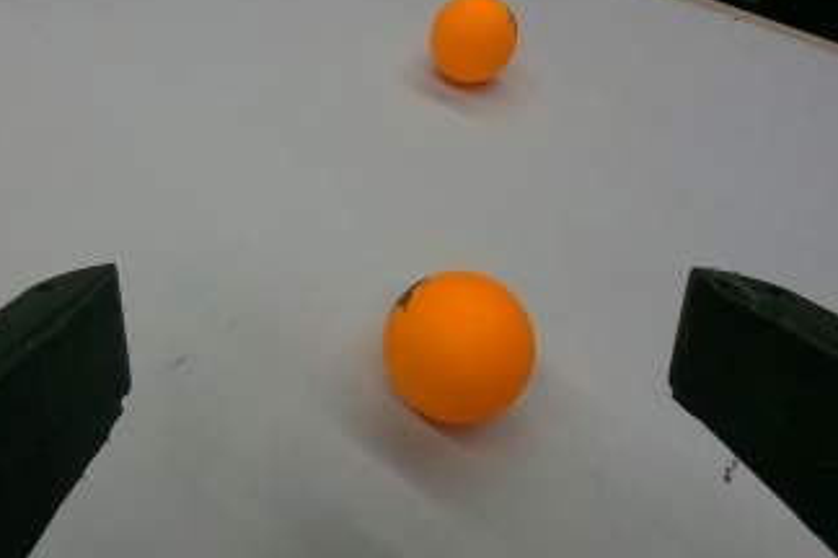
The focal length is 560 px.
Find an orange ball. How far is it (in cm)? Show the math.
Location: (459, 329)
Edges: (384, 347), (534, 347)
Apparent size = 534 - 384 = 150 px
Real size ~ 3.8 cm
Depth = focal length * real size / apparent size = 560 * 3.8 / 150 = 14.2 cm
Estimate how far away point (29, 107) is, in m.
0.231
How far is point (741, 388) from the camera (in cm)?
7.7
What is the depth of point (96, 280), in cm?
7.9
